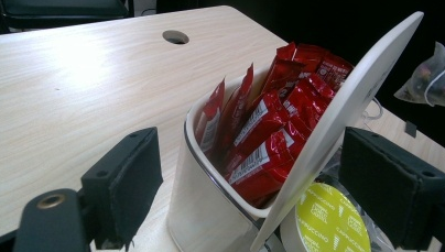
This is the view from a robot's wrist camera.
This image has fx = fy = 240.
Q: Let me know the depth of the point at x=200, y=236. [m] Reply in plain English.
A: Relative to the camera, the point at x=200, y=236 sits at a depth of 0.162 m.
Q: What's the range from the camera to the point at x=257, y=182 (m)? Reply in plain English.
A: The image puts the point at x=257, y=182 at a depth of 0.124 m.
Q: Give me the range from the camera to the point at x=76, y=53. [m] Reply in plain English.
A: Measured from the camera, the point at x=76, y=53 is 0.345 m away.
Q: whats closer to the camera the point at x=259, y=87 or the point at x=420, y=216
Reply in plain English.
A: Between the point at x=259, y=87 and the point at x=420, y=216, the one closer to the camera is the point at x=420, y=216.
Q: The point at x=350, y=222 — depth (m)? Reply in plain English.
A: In camera coordinates, the point at x=350, y=222 has a depth of 0.143 m.
